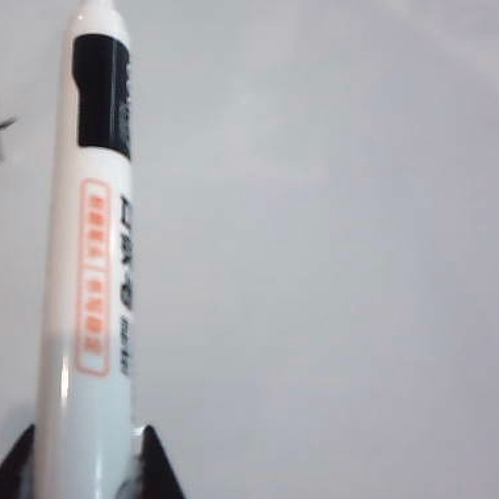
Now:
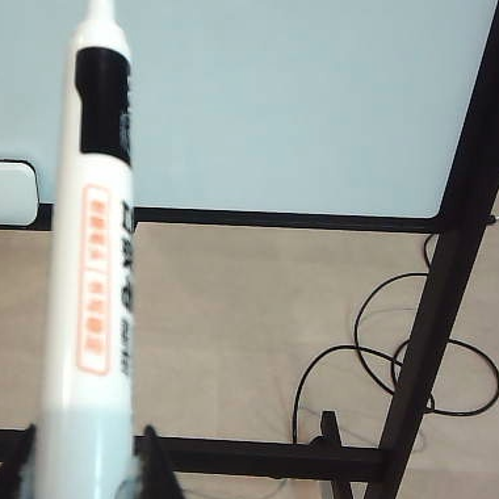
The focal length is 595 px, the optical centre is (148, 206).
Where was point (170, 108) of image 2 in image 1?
[290, 493]
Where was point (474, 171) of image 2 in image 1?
out of view
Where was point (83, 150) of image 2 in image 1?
moved
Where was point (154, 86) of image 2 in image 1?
[272, 474]
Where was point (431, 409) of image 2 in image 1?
out of view
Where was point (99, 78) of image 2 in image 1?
moved
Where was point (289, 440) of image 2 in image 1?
out of view
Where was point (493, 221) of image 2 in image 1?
out of view
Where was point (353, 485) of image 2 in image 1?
out of view
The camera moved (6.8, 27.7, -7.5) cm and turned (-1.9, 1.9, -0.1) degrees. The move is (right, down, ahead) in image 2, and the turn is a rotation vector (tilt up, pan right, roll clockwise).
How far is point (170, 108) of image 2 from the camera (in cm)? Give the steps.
Match in image 1: (290, 493)
Lens distortion: small
Corrected for the turn = (290, 493) rotated by (1.9, -1.9, 0.1) degrees = (267, 467)
Parallax in y = 467 − 108 = 359 px
Pixels from centre = 467 − 206 = 261 px
Depth = (focal length × move down − pixels from centre × move ahead) / parallax = (595 × 27.7 − 261 × (-7.5)) / 359 = (16481.5 − (-1957.5)) / 359 = 18439 / 359 = 51.4 cm
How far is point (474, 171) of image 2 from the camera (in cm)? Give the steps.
Match in image 1: out of view, so can't triangulate
Estimated depth ≈ 51.2 cm
